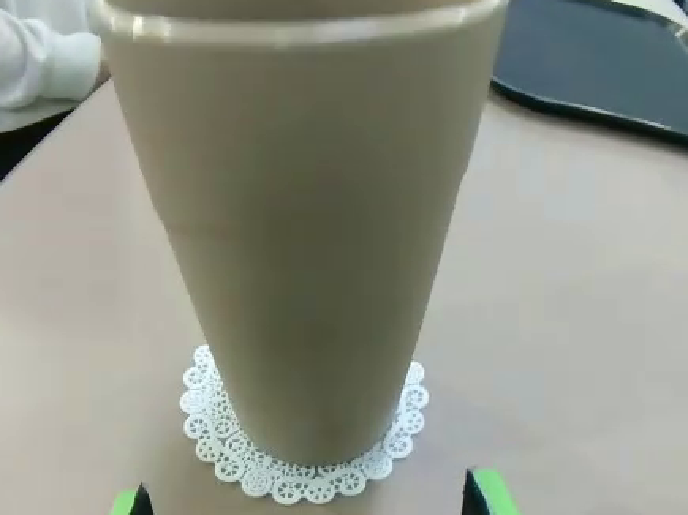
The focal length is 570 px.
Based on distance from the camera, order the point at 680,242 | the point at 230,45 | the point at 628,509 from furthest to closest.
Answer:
the point at 680,242 → the point at 628,509 → the point at 230,45

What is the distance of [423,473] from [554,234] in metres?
0.158

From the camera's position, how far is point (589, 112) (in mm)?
379

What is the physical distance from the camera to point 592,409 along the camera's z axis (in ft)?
0.714

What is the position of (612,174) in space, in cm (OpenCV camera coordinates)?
(17.4, -5.6, 34.1)

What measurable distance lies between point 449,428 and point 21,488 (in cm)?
17.1

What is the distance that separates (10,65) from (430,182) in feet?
1.651

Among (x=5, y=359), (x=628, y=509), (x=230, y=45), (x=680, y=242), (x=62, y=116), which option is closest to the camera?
(x=230, y=45)

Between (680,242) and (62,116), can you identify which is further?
(62,116)

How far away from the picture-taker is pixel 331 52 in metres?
0.081

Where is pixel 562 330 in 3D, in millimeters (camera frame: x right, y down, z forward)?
(100, 32, 248)

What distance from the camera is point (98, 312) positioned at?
25.2 cm

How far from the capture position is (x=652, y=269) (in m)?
0.279

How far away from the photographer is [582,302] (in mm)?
261

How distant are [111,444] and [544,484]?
0.168m

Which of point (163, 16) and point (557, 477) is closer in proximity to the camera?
point (163, 16)

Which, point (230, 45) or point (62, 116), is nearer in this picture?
point (230, 45)

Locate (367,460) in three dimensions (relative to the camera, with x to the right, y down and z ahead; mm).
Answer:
(9, 75, 202)

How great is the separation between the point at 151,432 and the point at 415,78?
17.6 cm

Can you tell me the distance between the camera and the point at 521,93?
39.0 cm

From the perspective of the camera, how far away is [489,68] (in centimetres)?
10.8

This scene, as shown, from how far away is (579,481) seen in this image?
0.638ft

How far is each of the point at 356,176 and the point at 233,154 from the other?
0.072 feet
